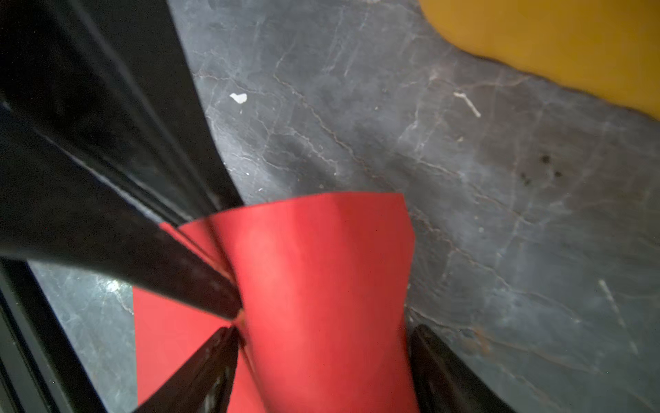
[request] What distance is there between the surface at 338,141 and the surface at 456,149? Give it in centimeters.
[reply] 5.3
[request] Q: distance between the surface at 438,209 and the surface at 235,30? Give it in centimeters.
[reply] 14.7
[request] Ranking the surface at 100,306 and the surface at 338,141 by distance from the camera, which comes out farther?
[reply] surface at 100,306
